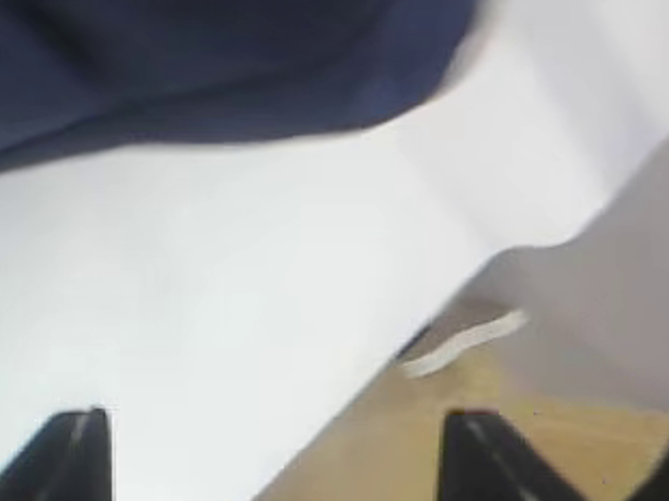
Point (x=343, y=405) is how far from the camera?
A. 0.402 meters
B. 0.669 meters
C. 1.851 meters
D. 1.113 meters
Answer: A. 0.402 meters
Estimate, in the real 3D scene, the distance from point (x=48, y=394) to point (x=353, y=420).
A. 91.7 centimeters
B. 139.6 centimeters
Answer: B. 139.6 centimeters
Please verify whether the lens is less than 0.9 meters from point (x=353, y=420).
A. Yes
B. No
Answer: B. No
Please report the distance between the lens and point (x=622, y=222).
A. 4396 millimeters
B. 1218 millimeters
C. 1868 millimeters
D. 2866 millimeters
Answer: B. 1218 millimeters
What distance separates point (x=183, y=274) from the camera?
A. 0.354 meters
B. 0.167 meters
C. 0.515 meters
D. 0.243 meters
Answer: A. 0.354 meters
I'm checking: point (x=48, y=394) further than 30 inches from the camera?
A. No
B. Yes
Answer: A. No
